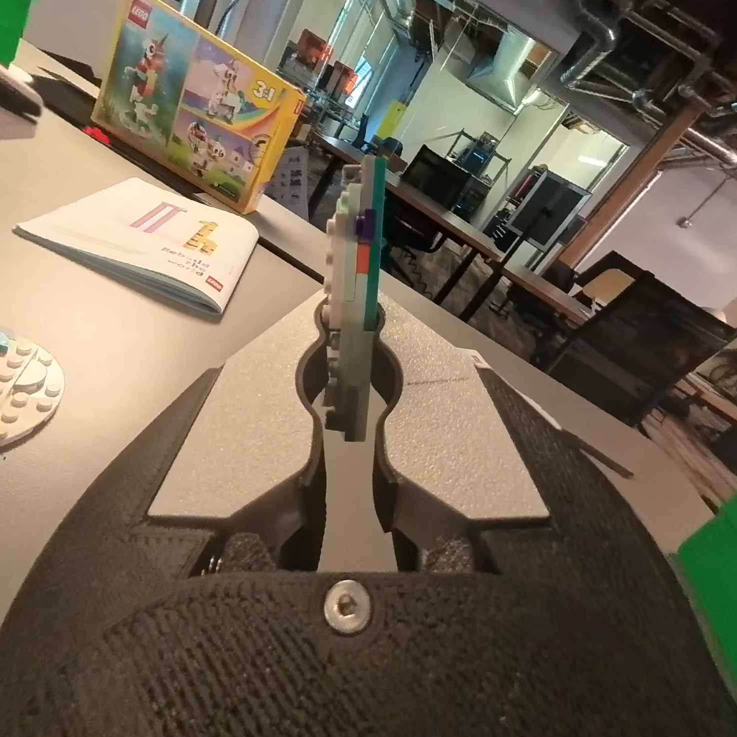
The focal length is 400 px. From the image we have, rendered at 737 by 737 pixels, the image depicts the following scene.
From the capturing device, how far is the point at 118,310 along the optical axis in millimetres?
221

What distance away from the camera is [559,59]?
404.8 centimetres

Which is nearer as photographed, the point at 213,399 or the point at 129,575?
the point at 129,575

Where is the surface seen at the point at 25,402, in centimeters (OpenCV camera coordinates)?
(-13.1, 1.2, 15.0)

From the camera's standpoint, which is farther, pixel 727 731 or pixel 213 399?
pixel 213 399

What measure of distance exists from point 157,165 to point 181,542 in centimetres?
47.9

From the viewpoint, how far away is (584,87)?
4545 millimetres

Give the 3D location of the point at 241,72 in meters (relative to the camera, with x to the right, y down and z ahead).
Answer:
(-0.129, -0.298, 0.368)

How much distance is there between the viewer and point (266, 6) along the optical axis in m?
3.963

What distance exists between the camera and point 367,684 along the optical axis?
4.8 centimetres

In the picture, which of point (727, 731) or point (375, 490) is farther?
point (375, 490)

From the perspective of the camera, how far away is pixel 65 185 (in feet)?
0.934

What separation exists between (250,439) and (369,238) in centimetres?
6.1

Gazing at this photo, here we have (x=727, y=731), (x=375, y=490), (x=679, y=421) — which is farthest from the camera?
(x=679, y=421)

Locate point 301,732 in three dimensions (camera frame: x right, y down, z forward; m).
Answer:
(-0.007, 0.036, 0.045)

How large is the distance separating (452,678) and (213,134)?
48.3 centimetres

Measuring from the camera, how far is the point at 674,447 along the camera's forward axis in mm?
4017

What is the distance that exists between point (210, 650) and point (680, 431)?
5.808m

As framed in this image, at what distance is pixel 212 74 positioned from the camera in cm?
37.1

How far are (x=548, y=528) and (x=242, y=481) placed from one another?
0.050 m

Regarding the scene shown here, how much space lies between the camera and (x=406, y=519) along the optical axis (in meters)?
0.076

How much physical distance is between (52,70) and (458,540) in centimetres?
71.6

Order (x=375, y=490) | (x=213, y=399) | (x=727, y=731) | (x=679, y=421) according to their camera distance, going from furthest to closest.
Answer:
(x=679, y=421) > (x=375, y=490) > (x=213, y=399) > (x=727, y=731)
